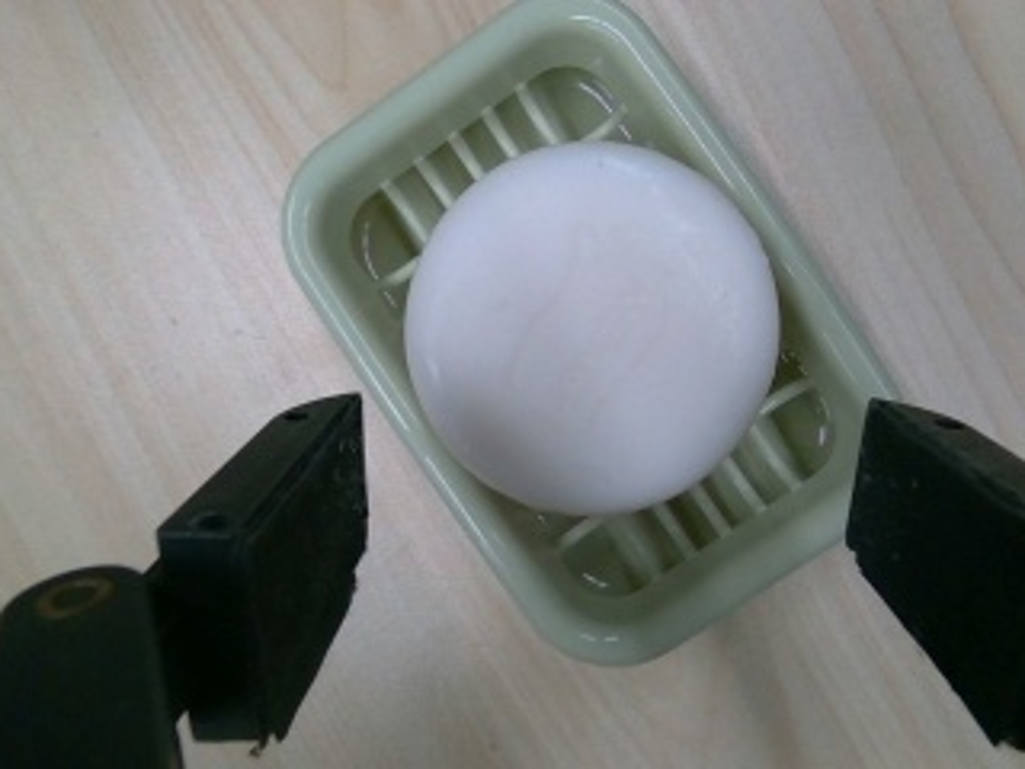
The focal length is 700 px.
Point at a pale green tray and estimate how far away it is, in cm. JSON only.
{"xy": [760, 517], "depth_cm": 14.4}
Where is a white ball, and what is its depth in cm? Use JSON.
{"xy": [590, 315], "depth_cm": 11.4}
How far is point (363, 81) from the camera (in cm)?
16.5
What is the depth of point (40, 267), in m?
0.173
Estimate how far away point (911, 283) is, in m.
0.158
